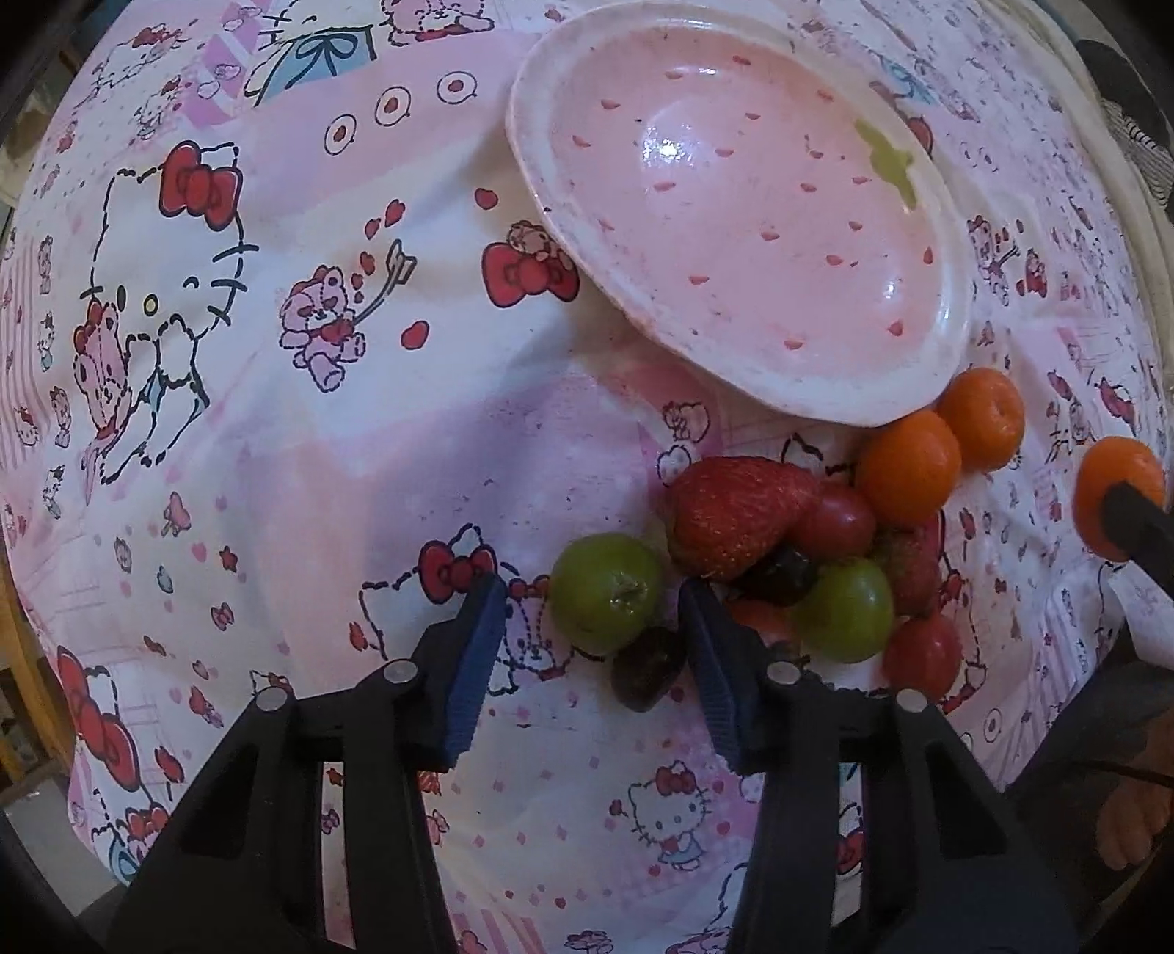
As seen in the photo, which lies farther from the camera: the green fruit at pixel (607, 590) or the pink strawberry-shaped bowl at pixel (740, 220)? the pink strawberry-shaped bowl
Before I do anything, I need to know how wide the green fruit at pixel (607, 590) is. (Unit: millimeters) approx. 29 mm
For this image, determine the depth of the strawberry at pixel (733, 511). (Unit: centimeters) approx. 11.0 cm
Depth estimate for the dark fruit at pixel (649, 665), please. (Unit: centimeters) approx. 11.1 cm
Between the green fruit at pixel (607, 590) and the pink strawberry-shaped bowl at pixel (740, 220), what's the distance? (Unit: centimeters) approx. 13.7 cm
